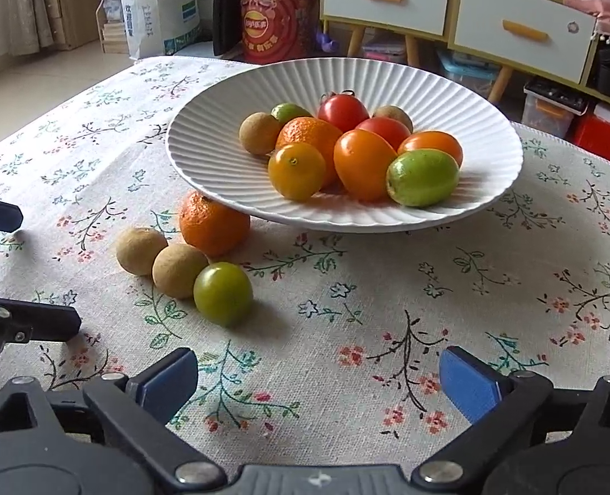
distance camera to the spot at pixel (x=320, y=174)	0.19 m
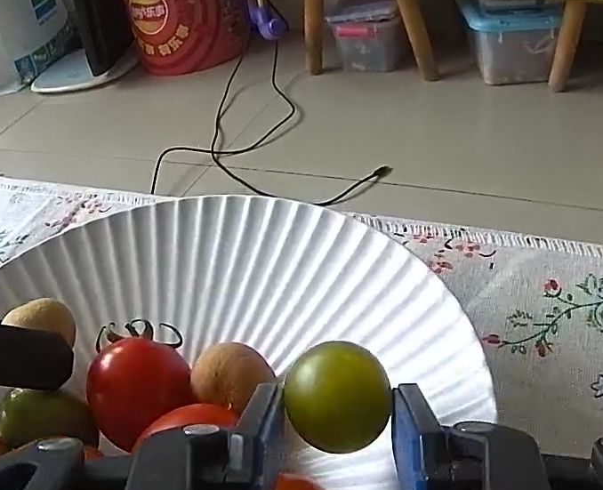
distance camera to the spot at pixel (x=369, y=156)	0.97 m
